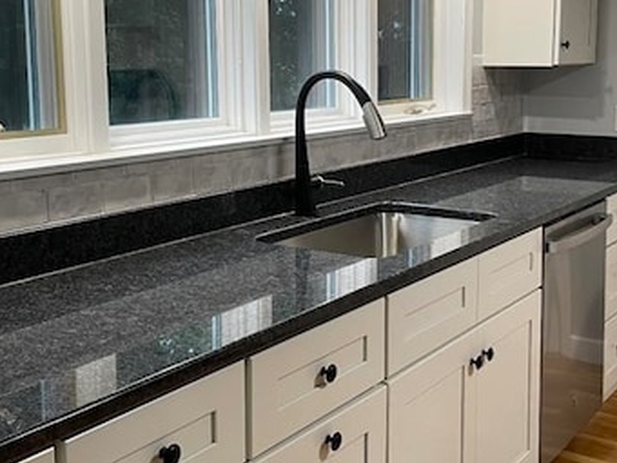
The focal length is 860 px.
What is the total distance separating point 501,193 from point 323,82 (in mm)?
713

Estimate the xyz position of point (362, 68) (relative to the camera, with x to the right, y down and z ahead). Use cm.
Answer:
(18, -56, 289)

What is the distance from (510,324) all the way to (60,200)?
1287 mm

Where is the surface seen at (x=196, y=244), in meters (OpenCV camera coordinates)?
(-0.28, 0.03, 2.14)

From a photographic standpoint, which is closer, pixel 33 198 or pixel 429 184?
pixel 33 198

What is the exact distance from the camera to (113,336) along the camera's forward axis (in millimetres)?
1452

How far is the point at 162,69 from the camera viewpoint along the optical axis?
228 cm

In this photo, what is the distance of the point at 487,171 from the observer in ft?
11.2

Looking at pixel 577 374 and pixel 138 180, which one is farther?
pixel 577 374

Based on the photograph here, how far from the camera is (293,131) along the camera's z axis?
103 inches

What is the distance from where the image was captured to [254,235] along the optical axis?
7.31 feet

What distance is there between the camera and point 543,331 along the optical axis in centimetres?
263

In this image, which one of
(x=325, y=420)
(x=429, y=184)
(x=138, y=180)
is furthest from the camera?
(x=429, y=184)

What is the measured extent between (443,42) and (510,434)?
1624 millimetres

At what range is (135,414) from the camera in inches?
49.8

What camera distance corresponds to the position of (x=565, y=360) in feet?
9.12

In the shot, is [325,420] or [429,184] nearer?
[325,420]

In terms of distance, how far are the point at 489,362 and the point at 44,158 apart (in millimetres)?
1265

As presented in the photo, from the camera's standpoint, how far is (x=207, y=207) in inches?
88.2

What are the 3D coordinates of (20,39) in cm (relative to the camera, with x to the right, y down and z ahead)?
(-65, -43, 191)

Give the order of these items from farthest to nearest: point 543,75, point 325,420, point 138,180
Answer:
1. point 543,75
2. point 138,180
3. point 325,420

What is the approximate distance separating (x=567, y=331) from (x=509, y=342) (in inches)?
16.4

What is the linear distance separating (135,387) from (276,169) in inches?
52.4
